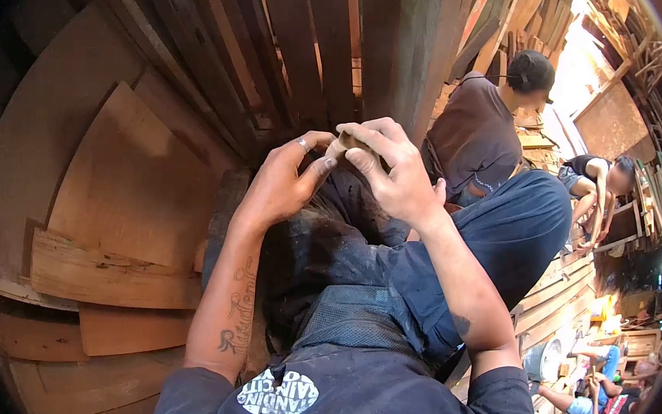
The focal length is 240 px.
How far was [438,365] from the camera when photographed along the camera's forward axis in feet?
1.245

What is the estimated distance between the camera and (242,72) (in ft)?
2.309

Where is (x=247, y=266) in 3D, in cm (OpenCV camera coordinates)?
(-10.0, 7.2, 27.3)

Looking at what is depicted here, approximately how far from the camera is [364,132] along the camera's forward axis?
270 millimetres

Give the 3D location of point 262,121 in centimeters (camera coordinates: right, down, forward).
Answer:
(-31.0, -38.8, 102.5)

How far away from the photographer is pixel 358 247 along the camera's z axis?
1.412 feet

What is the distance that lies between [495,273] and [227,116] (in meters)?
0.863

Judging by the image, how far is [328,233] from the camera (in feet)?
1.482

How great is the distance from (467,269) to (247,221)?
0.896 feet

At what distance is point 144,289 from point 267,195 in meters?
0.376

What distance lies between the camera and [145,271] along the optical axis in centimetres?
37.4

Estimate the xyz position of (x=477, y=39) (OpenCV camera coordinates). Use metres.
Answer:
(1.030, -1.174, 1.155)

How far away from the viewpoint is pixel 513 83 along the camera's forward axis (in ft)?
1.810

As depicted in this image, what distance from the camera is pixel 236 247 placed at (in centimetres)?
26.0

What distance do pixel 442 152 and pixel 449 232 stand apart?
0.764 metres

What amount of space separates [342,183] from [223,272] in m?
0.345

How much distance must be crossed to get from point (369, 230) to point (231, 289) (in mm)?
378

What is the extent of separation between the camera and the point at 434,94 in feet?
4.467
